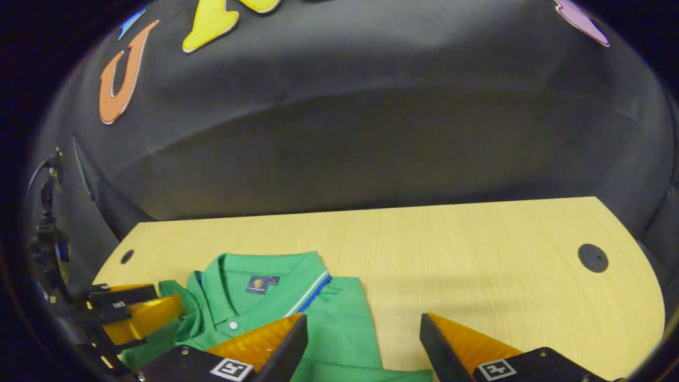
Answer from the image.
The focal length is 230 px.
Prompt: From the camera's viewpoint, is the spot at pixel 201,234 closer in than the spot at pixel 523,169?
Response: No.

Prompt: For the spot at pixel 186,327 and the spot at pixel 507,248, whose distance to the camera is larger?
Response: The spot at pixel 507,248.

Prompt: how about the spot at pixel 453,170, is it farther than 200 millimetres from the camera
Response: Yes.

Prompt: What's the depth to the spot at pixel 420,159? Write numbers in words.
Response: Two hundred seventy-three millimetres.

